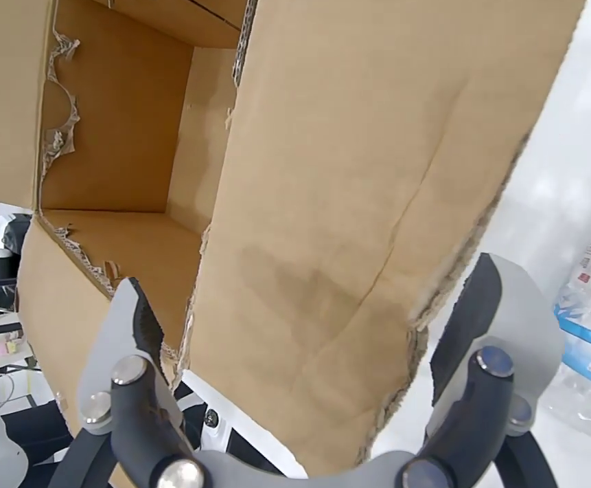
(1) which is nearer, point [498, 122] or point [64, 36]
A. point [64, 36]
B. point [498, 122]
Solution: B
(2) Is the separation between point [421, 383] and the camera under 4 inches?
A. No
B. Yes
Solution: A
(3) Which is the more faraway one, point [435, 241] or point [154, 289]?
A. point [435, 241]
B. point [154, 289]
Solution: B
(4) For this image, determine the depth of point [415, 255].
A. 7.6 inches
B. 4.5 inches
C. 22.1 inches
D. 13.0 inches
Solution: B
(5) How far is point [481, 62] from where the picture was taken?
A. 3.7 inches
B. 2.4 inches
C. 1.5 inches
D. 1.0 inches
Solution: A
